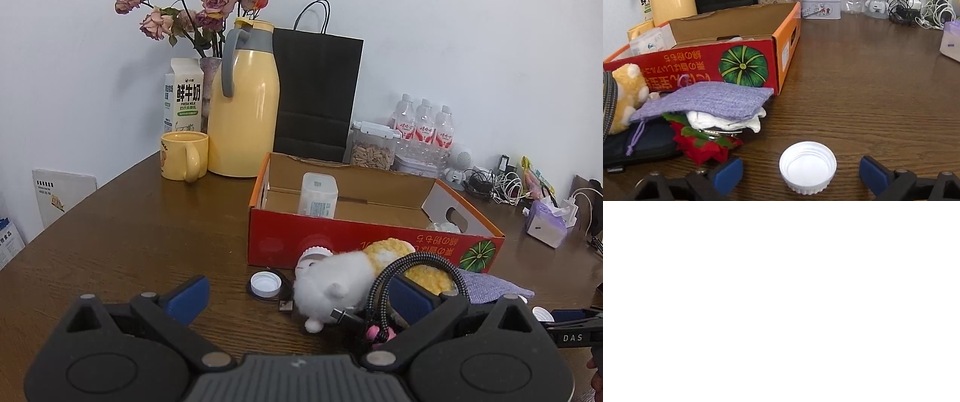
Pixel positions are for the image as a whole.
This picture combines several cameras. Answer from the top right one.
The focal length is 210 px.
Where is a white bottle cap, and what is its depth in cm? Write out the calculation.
Pixel: (807, 171)
Endpoints: (792, 144), (825, 189)
Apparent size = sqrt((825 - 792)^2 + (189 - 144)^2) = 56 px
Real size: about 4.2 cm
Depth = focal length * real size / apparent size = 210 * 4.2 / 56 = 15.8 cm
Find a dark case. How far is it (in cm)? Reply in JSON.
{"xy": [638, 146], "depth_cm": 15.1}
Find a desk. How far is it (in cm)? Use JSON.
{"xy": [886, 89], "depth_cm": 25.0}
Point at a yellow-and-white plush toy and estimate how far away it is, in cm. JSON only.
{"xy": [625, 98], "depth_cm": 16.0}
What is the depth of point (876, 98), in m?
0.237
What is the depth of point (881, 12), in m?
0.565
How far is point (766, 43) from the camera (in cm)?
20.2
